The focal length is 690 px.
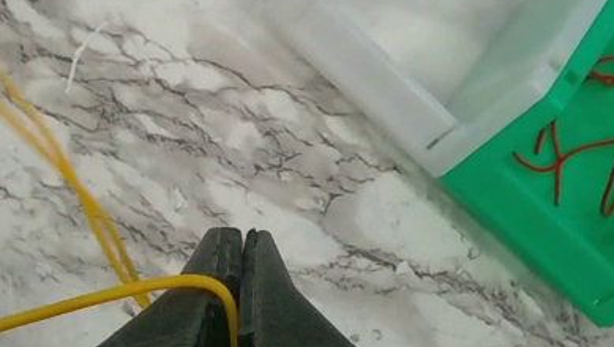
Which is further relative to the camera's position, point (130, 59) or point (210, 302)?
point (130, 59)

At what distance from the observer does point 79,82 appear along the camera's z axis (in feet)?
1.04

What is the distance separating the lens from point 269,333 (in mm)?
87

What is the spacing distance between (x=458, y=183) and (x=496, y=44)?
96mm

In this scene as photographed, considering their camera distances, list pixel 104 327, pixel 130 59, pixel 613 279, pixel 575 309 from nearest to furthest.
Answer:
pixel 104 327
pixel 130 59
pixel 613 279
pixel 575 309

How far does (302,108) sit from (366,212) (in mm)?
64

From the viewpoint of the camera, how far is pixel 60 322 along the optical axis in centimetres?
29.9

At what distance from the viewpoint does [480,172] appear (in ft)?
1.11

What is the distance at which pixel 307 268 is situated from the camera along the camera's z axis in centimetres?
34.3

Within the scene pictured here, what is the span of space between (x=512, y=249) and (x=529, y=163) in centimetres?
5.3

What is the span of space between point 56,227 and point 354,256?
0.15 m

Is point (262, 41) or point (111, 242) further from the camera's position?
point (262, 41)

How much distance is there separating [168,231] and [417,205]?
0.13 metres

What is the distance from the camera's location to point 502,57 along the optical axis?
14.31 inches

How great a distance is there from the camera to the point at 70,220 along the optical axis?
307 millimetres

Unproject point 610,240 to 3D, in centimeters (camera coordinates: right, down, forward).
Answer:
(17.0, 3.8, 39.4)

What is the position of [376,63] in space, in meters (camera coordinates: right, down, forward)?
(0.032, -0.052, 0.324)

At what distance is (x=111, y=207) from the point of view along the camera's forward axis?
1.030 ft

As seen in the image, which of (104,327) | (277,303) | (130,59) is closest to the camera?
(277,303)

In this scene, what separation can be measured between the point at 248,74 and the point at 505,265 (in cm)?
17.5

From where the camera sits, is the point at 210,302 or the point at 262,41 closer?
the point at 210,302

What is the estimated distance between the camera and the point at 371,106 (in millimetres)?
334

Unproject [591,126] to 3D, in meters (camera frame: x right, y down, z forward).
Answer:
(0.167, -0.028, 0.413)
